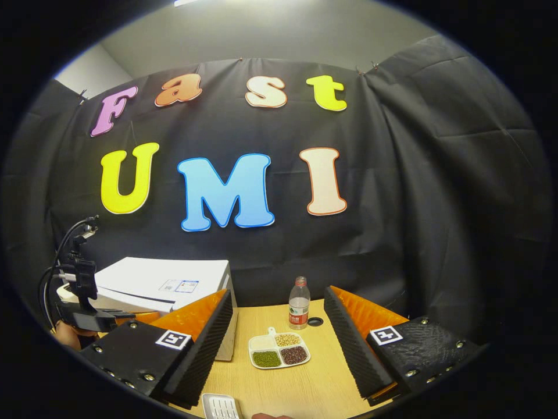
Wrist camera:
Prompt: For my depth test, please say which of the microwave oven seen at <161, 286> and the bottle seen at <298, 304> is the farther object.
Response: bottle

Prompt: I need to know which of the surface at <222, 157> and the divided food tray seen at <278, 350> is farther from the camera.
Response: surface at <222, 157>

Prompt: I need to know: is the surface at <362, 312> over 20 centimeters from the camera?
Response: nope

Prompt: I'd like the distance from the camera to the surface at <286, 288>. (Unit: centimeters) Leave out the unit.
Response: 64.8

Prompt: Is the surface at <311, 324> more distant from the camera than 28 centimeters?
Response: yep

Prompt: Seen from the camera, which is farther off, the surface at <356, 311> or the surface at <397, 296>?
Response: surface at <397, 296>

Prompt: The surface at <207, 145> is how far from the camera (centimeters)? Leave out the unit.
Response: 62.8

